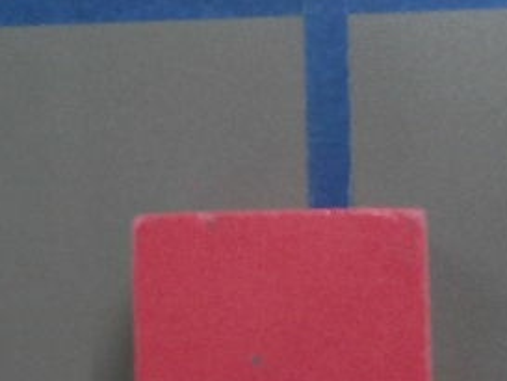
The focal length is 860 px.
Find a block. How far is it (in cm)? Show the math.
Pixel: (283, 322)
Edges: (135, 368), (429, 361)
Size in the image = sqrt((429 - 135)**2 + (368 - 361)**2) = 294 px
Actual size ~ 5.0 cm
Depth = focal length * actual size / size in the image = 860 * 5.0 / 294 = 14.6 cm
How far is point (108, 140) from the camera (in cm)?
19.8
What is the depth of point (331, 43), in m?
0.20
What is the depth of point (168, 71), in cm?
19.8
